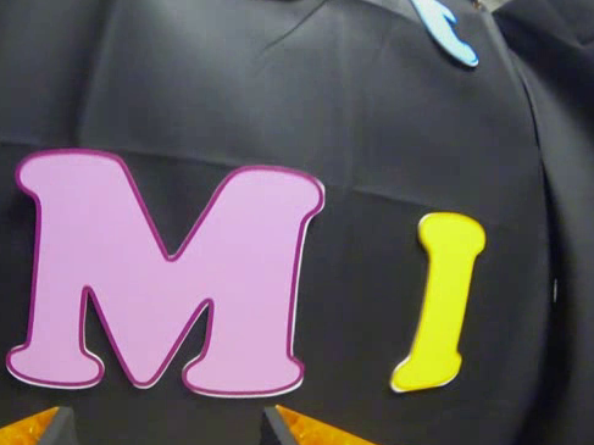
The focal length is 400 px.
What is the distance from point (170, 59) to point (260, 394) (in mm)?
488

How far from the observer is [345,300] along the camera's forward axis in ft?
1.602

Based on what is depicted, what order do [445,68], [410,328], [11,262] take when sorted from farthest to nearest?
[445,68], [410,328], [11,262]

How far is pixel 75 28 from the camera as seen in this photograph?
1.340ft

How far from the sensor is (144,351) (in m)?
0.377

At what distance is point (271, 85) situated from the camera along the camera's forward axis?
49.8 cm

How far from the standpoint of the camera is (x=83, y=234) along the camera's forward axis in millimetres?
365

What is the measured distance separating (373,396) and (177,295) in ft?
1.065

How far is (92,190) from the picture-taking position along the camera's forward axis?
376 mm

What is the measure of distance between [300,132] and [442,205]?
0.848 ft

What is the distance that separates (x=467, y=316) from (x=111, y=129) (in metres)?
0.605

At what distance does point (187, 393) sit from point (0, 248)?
0.941ft

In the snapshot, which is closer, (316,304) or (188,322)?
(188,322)

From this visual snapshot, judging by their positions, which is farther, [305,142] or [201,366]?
[305,142]

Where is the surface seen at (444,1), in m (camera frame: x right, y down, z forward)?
(0.440, -0.624, 0.806)

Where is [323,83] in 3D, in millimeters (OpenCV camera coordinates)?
(51, -224, 536)

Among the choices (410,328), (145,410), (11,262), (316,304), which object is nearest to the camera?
(11,262)

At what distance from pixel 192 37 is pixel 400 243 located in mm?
425

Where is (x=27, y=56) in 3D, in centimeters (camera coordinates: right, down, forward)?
(-32.5, -25.9, 37.6)

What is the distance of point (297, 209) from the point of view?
468 millimetres

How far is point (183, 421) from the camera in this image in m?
0.395

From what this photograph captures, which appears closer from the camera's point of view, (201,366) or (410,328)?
(201,366)

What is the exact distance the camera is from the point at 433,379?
1.795 ft
